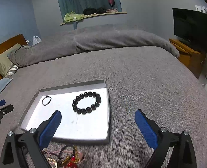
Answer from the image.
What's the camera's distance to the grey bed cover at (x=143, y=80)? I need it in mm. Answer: 308
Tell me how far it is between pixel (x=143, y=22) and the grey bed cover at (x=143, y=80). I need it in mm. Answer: 2219
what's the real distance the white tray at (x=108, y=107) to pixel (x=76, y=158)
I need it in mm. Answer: 147
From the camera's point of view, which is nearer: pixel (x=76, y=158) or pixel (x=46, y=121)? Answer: pixel (x=46, y=121)
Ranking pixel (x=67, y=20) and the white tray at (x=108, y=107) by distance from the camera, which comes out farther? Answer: pixel (x=67, y=20)
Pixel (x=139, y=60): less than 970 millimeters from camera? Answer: yes
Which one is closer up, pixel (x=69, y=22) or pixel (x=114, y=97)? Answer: pixel (x=114, y=97)
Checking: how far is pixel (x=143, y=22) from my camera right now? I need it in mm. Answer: 1719
